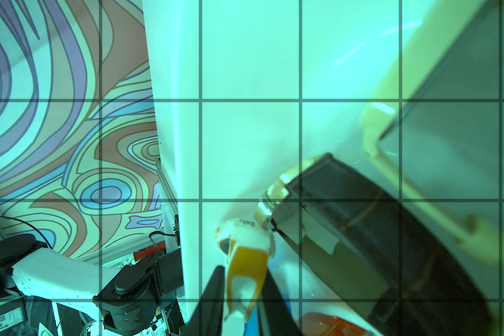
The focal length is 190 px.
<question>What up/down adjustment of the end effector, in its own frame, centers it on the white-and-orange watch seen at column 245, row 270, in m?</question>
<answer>About 0.013 m up.</answer>
